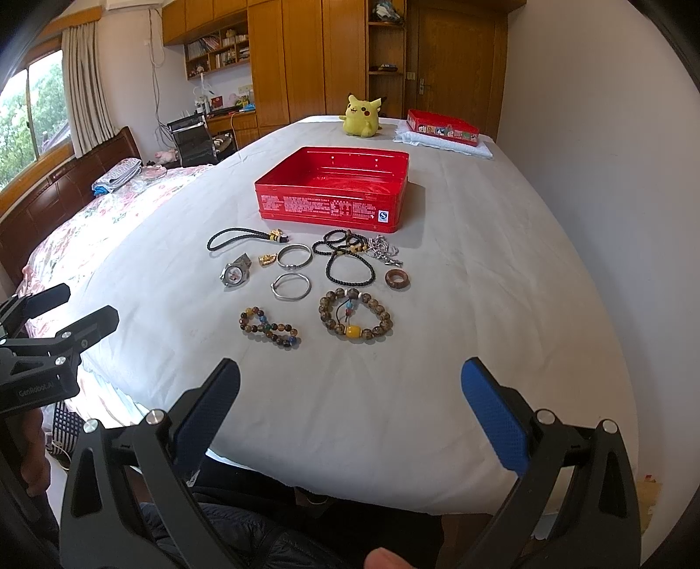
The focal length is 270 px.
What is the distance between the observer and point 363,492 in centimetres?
17.5

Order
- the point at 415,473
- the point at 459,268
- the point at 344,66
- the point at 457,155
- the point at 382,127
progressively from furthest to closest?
the point at 344,66, the point at 382,127, the point at 457,155, the point at 459,268, the point at 415,473

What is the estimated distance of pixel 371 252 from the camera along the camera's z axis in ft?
1.244

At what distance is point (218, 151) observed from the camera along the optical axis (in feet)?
7.045

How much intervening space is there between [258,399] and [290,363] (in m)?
0.049

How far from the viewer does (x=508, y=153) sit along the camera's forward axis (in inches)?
77.11

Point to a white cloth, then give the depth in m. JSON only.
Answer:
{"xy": [467, 149], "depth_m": 0.771}

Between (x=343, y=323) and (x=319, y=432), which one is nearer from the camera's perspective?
(x=319, y=432)

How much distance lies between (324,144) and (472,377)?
862 mm

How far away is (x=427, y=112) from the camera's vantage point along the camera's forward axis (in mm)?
916

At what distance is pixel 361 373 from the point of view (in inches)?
9.82

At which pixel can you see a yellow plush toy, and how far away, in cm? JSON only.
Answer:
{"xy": [361, 115], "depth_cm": 78.8}

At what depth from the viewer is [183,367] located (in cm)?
24.8

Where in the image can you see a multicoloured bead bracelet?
(268,327)

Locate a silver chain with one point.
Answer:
(385,252)

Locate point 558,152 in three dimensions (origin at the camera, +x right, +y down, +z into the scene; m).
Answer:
(1.221, -0.789, 1.078)

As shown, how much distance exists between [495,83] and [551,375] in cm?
299.6

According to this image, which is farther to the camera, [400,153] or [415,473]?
[400,153]

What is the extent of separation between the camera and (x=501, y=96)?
194.3cm

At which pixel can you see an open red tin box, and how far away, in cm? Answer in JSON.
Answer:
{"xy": [332, 209], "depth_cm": 41.1}

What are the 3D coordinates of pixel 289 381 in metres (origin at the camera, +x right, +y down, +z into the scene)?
(-0.059, 0.091, 0.243)

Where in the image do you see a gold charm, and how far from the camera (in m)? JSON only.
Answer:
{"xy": [267, 260], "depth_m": 0.366}

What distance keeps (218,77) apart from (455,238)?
363.5 centimetres
